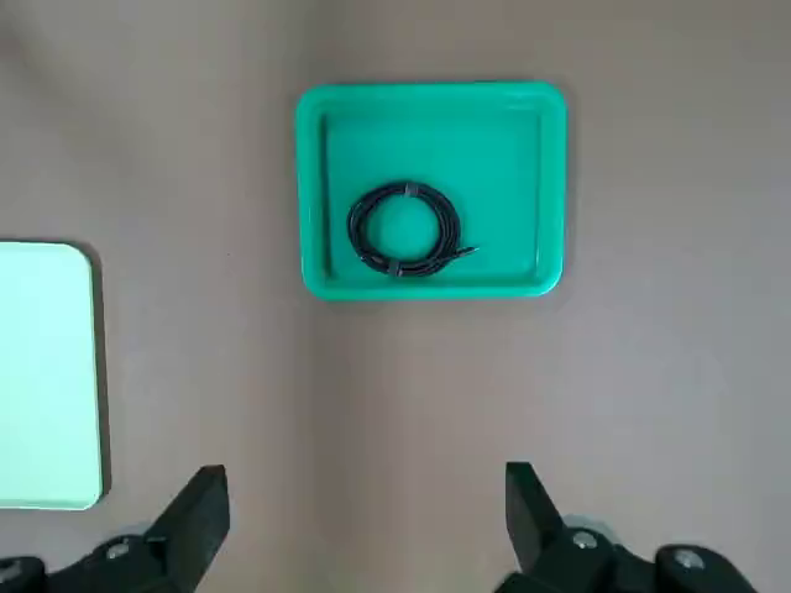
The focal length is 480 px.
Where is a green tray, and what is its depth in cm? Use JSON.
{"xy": [315, 187], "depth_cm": 60.8}
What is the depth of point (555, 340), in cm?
65.2
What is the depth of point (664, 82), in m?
0.602
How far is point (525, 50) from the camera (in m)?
0.598
